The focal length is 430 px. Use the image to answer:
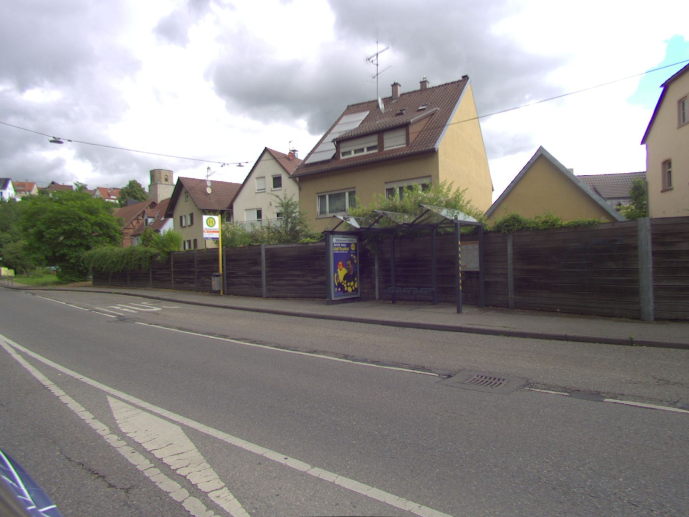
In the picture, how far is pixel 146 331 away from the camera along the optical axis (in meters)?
11.3

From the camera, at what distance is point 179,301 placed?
18.1m

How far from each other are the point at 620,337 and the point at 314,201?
20.7 m

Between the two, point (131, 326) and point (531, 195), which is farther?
point (531, 195)

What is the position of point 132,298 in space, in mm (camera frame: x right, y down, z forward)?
(-10829, 1988, 22195)

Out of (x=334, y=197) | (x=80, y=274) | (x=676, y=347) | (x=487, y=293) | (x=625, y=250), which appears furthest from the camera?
(x=80, y=274)

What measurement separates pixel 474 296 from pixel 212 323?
24.4 ft

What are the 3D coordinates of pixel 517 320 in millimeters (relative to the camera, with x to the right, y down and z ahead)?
(3842, 1338, 9436)

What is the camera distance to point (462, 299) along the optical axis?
34.9 ft

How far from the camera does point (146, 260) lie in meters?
25.2

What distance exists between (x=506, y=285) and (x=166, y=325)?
9441mm

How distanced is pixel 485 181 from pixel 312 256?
19383 millimetres

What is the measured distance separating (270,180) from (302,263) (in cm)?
2285

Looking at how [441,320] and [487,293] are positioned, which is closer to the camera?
[441,320]

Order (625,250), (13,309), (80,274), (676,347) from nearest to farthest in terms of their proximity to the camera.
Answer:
(676,347) < (625,250) < (13,309) < (80,274)

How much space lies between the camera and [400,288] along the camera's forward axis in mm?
13929

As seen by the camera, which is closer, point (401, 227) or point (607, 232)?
point (607, 232)

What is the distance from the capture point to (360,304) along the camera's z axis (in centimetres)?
1441

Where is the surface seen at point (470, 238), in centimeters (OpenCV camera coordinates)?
(361, -54, 1215)

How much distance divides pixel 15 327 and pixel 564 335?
46.8ft

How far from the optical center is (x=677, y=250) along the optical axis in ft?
27.3

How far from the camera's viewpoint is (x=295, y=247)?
16059mm

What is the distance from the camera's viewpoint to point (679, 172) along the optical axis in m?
22.8
